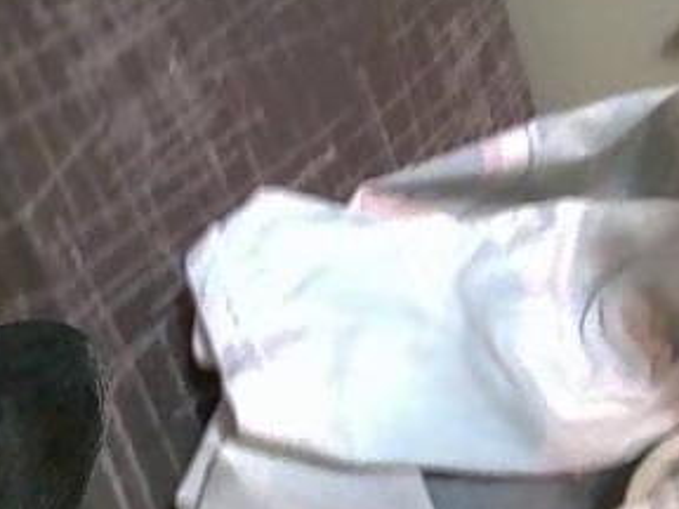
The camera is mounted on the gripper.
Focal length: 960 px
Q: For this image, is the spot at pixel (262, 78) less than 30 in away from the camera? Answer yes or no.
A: yes
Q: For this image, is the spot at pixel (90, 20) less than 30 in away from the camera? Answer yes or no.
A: yes
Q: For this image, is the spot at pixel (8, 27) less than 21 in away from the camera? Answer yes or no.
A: yes
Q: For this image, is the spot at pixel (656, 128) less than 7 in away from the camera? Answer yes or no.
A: no
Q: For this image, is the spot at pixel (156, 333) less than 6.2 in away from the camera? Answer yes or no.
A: no
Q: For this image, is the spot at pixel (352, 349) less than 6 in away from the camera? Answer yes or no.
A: no
